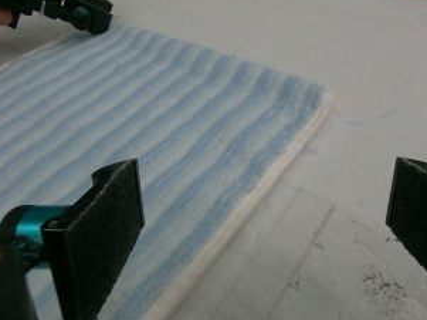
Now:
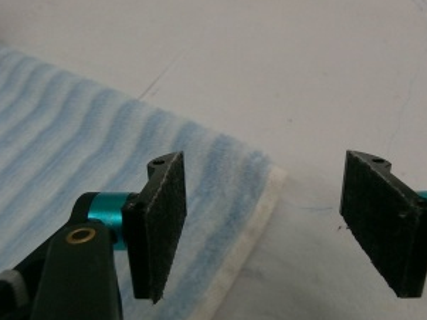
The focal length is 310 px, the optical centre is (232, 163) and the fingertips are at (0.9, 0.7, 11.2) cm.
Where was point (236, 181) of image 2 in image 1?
[302, 99]
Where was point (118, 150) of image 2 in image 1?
[218, 82]
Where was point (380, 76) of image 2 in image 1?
[396, 56]
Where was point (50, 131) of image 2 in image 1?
[168, 71]
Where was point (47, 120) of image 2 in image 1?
[165, 64]
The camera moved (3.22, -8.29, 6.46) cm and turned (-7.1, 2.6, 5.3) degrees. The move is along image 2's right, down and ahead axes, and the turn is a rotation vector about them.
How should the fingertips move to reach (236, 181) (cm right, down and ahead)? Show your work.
Same point in image 1: (302, 99)
Lens distortion: small
Corrected for the turn = (302, 99) rotated by (7.1, -2.6, -5.3) degrees = (281, 53)
Parallax in y = 53 - 181 = -128 px
Pixels from centre = 53 - 163 = -110 px
Depth = (focal length · move down - pixels from centre · move ahead) / parallax = (310 · (-8.29) - (-110) · 6.46) / (-128) = (-2569.9 - (-710.6)) / (-128) = -1859.3 / (-128) = 14.5 cm
Right of the camera = (x - centre x) · depth / focal length = (236 - 232) · 14.5 / 310 = 0.2 cm
Down from the camera = (y - centre y) · depth / focal length = (181 - 163) · 14.5 / 310 = 0.8 cm
From the fingertips = (right, down, depth) - fingertips = (0.2, 0.8, 14.5) - (0.9, 0.7, 11.2) = (-0.7, 0.1, 3.3) cm
Between the fingers? no
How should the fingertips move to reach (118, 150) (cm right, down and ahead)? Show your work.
Same point in image 1: (218, 82)
Lens distortion: small
Corrected for the turn = (218, 82) rotated by (7.1, -2.6, -5.3) degrees = (193, 41)
Parallax in y = 41 - 150 = -109 px
Pixels from centre = 41 - 163 = -122 px
Depth = (focal length · move down - pixels from centre · move ahead) / parallax = (310 · (-8.29) - (-122) · 6.46) / (-109) = (-2569.9 - (-788.12)) / (-109) = -1781.78 / (-109) = 16.3 cm
Right of the camera = (x - centre x) · depth / focal length = (118 - 232) · 16.3 / 310 = -6.0 cm
Down from the camera = (y - centre y) · depth / focal length = (150 - 163) · 16.3 / 310 = -0.7 cm
From the fingertips = (right, down, depth) - fingertips = (-6.0, -0.7, 16.3) - (0.9, 0.7, 11.2) = (-6.9, -1.4, 5.1) cm
Between the fingers? no
